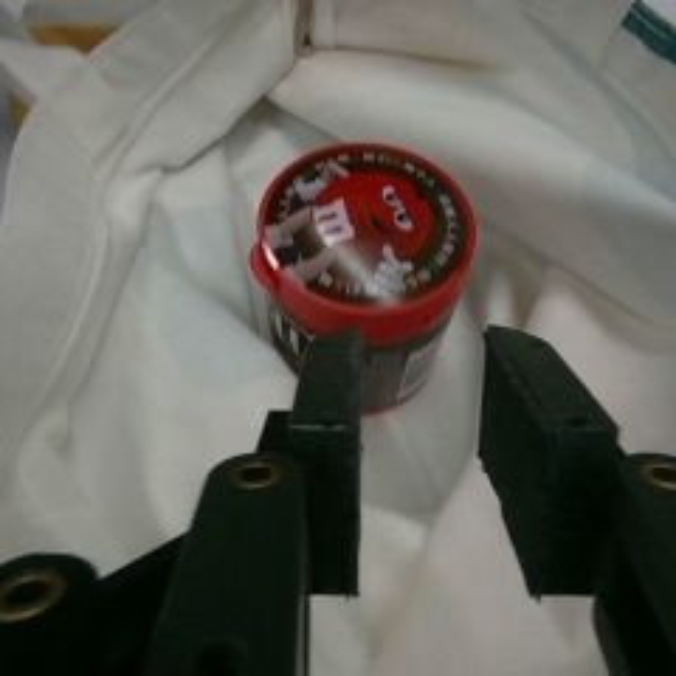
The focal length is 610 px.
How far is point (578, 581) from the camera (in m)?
0.08
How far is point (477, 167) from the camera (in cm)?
21.4
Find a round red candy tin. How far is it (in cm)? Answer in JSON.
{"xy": [364, 246], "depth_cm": 17.1}
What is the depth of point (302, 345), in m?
0.19
